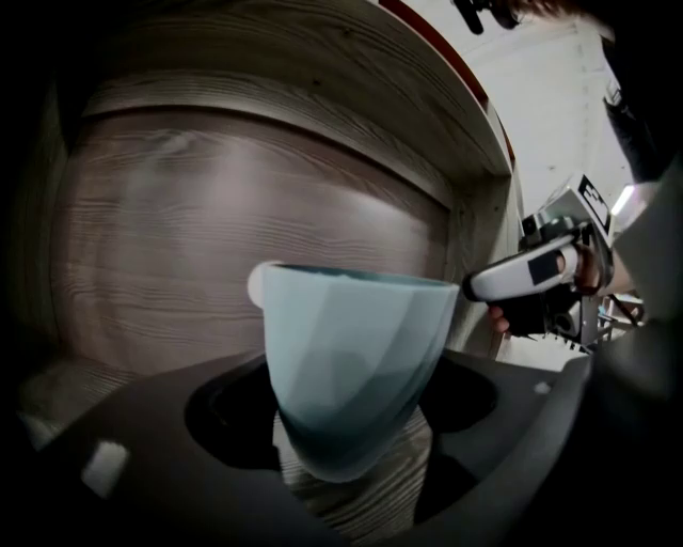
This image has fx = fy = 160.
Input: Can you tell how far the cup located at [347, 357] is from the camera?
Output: 64 millimetres
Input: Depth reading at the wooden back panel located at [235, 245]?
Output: 125 millimetres
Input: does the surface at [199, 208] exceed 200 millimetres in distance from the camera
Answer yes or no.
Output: no
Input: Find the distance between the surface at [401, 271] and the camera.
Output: 228 millimetres
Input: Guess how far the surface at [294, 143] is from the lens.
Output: 136 millimetres
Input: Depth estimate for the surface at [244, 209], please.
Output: 126 millimetres
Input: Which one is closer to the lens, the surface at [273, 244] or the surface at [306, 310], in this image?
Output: the surface at [306, 310]
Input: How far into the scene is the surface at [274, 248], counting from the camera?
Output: 143 millimetres
